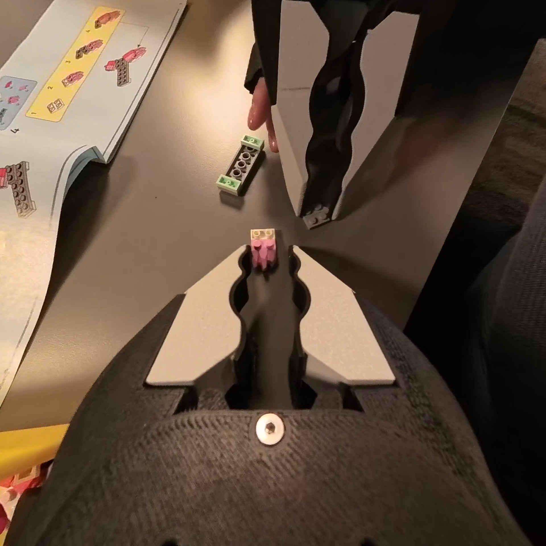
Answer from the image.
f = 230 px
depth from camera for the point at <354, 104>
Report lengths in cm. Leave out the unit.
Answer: 13.4
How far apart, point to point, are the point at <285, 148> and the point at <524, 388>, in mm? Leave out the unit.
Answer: 194
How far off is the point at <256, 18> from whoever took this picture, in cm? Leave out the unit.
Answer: 10.9
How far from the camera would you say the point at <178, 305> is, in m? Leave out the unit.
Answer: 0.089
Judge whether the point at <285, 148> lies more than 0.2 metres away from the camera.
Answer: nope
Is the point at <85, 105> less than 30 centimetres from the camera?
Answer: yep
